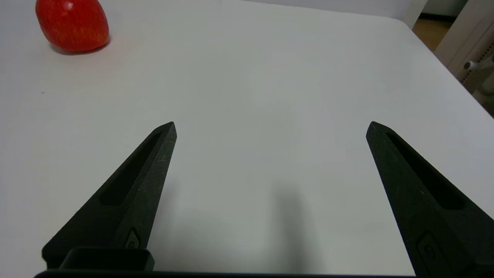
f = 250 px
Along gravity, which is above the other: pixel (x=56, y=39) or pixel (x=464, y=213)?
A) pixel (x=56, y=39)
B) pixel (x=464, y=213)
B
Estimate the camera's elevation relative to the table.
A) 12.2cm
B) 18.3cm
B
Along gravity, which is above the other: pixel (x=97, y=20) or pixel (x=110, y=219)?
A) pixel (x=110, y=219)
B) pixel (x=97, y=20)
A
